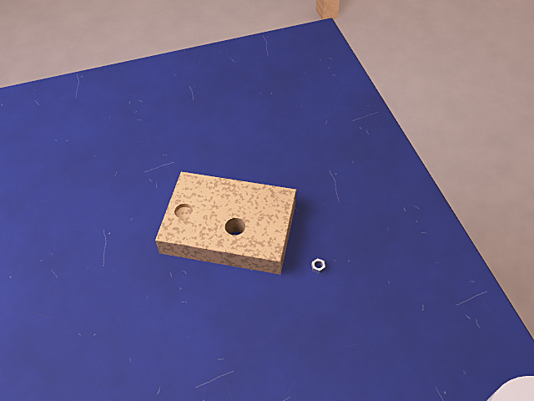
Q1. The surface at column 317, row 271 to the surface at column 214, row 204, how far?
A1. 9.9cm

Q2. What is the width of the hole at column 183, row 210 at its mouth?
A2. 1.5cm

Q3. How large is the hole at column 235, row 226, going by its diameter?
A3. 1.6cm

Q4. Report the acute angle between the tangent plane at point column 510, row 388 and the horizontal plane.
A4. 0 deg

